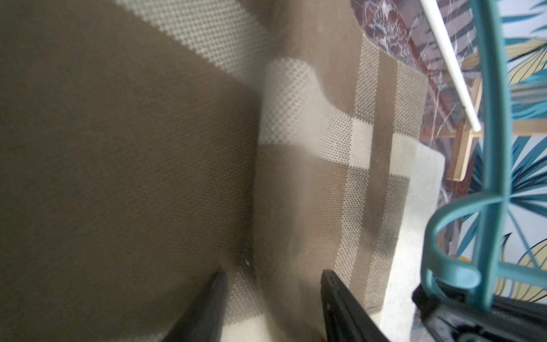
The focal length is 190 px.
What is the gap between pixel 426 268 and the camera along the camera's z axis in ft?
0.308

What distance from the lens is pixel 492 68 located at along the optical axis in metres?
0.077

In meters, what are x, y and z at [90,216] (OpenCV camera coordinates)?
(-0.066, 0.015, 0.069)

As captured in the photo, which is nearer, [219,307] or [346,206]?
[219,307]

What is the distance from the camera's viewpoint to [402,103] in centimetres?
16.4

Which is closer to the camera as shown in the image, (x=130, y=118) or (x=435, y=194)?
(x=130, y=118)

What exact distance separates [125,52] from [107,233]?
0.063 metres

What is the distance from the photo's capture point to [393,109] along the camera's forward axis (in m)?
0.159

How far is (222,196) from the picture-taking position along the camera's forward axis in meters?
0.096

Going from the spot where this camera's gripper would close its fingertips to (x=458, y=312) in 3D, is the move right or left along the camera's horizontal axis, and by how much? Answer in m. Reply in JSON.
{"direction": "right", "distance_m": 0.084}

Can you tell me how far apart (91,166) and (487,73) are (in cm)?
15.8

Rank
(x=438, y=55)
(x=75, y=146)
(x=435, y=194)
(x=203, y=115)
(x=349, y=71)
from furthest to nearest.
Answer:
(x=438, y=55), (x=435, y=194), (x=349, y=71), (x=203, y=115), (x=75, y=146)

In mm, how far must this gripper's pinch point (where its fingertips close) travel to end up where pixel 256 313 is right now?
34

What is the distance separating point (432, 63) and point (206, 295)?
0.407 meters

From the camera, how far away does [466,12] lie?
366 millimetres

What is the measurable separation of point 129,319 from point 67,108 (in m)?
0.078

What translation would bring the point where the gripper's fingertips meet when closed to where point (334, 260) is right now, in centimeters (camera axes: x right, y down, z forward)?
(4.3, 1.0, 4.0)

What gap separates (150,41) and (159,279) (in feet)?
0.300

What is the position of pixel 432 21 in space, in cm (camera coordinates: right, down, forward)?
(20.1, -17.5, 24.0)

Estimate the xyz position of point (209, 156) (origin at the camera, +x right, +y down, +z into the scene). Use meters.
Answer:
(-0.030, -0.006, 0.091)

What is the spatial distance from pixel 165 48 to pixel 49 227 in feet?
0.236

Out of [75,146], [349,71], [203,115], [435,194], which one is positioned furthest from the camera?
[435,194]

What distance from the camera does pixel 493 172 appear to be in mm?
80

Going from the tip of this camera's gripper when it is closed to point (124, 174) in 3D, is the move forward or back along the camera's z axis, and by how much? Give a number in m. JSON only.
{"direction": "back", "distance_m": 0.022}

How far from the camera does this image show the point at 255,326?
0.113 metres

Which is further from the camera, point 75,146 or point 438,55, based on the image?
point 438,55

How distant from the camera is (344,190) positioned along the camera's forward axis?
139 mm
